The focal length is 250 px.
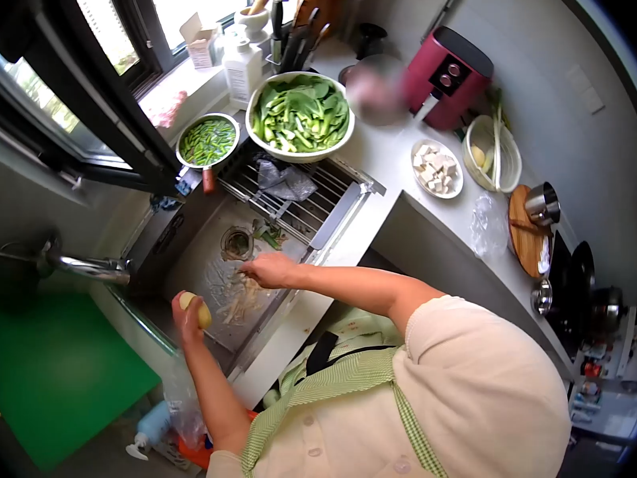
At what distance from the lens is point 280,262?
17.72 inches

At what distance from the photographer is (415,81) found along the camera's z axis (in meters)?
0.579

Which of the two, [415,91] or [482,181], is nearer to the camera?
[415,91]

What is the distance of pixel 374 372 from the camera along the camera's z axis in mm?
209

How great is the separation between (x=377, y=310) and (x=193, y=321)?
34.8cm

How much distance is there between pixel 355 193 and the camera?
624 millimetres

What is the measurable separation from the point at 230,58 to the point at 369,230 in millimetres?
548

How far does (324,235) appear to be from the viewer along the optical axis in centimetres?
59.2

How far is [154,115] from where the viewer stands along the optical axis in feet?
1.398

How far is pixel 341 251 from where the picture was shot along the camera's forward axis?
594 mm

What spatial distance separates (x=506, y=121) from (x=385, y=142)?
570 mm

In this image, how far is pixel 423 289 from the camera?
1.008 feet

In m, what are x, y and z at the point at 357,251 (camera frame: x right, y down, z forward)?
(0.097, 0.030, 0.600)

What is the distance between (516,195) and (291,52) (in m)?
0.804

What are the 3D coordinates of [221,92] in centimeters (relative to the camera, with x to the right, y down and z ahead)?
(-25.6, -39.7, 53.1)

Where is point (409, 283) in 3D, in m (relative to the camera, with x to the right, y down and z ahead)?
(0.127, 0.061, 0.322)

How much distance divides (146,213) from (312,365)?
1.766 feet

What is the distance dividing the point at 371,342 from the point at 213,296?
50.8 centimetres

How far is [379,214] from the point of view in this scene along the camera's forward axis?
62.5 centimetres

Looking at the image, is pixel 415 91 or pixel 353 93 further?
pixel 353 93
